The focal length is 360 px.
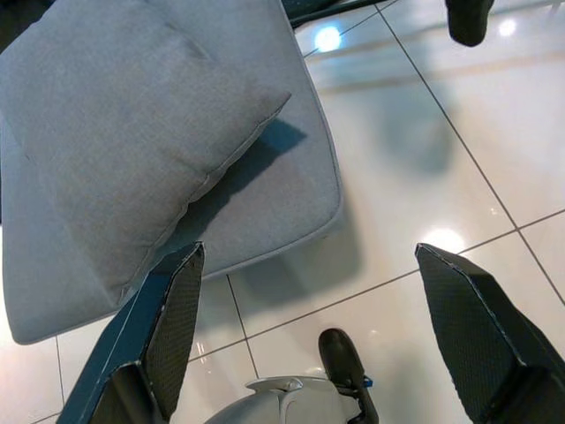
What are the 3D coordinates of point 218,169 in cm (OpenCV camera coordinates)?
(-6.5, -4.1, 36.1)

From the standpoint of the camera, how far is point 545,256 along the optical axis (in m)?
0.620

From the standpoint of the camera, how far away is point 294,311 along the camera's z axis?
76.1 centimetres

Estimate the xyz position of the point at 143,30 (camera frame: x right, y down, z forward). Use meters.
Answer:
(-0.158, -0.203, 0.399)

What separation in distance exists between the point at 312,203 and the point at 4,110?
406 mm

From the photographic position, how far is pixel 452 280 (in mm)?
92

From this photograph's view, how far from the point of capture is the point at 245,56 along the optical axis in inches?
16.99

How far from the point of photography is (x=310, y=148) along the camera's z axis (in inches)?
16.04

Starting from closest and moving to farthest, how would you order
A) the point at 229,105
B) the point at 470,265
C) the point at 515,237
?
the point at 470,265
the point at 229,105
the point at 515,237

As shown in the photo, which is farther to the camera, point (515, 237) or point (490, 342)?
point (515, 237)

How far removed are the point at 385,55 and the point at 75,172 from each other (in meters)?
0.705

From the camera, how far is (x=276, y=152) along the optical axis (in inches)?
16.10

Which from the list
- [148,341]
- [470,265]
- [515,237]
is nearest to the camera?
[148,341]

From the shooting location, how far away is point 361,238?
0.736 metres

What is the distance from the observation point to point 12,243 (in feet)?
1.921

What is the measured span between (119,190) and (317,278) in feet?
1.632

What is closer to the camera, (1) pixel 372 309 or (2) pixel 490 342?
(2) pixel 490 342

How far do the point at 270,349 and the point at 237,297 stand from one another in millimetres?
140

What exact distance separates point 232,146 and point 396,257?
47.1cm

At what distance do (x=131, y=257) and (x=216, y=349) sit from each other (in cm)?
52.4

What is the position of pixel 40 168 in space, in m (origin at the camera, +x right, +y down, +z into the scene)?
(-0.272, -0.047, 0.396)

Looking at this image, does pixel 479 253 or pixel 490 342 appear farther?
pixel 479 253

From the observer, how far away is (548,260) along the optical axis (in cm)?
61.8
